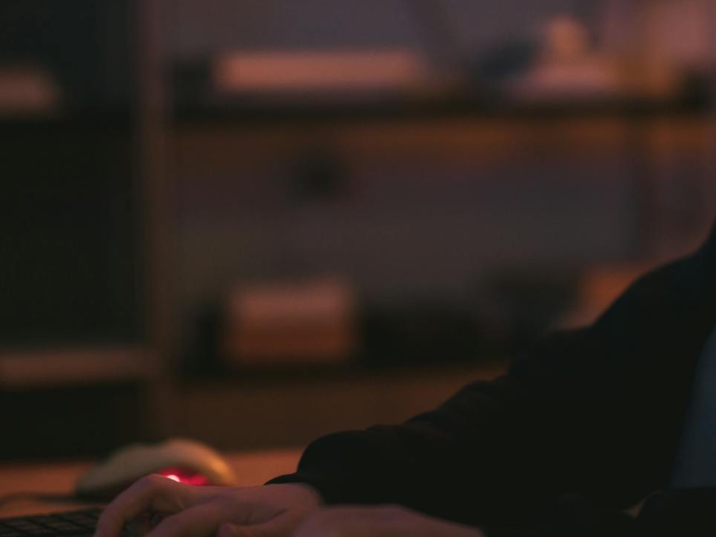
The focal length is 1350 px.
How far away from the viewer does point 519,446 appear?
1.14 meters

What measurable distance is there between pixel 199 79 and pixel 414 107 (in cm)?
42

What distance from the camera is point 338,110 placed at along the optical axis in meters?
2.61

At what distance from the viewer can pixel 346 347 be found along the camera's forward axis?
266 centimetres

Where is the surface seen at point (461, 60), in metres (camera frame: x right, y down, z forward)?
(0.23, -0.46, 3.01)

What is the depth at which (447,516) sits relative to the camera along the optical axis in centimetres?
106

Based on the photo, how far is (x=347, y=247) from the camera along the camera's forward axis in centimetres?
298

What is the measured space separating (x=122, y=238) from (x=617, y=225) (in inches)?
45.0

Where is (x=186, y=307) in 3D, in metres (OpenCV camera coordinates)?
(-0.37, 0.08, 2.93)

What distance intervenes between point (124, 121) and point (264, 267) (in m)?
0.56

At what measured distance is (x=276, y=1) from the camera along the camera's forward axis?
9.59ft

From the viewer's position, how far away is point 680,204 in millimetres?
3146

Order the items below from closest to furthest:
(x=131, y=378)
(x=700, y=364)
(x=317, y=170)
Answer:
(x=700, y=364), (x=131, y=378), (x=317, y=170)

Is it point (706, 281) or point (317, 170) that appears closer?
point (706, 281)

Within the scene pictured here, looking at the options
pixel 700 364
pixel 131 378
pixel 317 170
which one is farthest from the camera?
pixel 317 170

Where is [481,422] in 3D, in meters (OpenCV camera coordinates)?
(0.10, 0.13, 1.12)

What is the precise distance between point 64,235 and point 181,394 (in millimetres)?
475

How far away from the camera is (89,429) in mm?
2685

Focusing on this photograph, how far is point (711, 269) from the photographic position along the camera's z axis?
1.22 meters

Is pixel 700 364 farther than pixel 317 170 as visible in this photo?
No

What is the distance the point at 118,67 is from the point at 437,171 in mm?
743

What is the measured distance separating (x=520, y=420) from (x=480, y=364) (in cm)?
156

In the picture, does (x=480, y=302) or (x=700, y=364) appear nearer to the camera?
(x=700, y=364)
